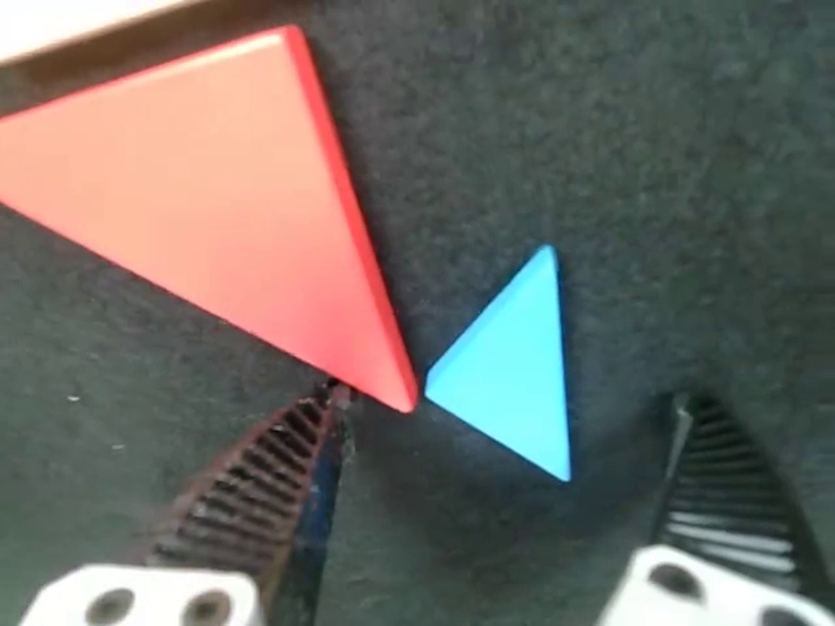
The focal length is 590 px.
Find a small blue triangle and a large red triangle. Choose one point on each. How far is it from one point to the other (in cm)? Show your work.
Small blue triangle: at (508, 372), depth ≈ 12.1 cm
Large red triangle: at (210, 196), depth ≈ 10.6 cm
Difference across the image ≈ 6.5 cm
Depth difference = 12.1 − 10.6 = 1.5 cm
Distance = √(difference across the image² + depth difference²) = √(6.5² + 1.5²) = 6.7 cm
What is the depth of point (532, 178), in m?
0.10
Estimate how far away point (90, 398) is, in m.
0.14
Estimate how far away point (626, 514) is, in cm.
13.9
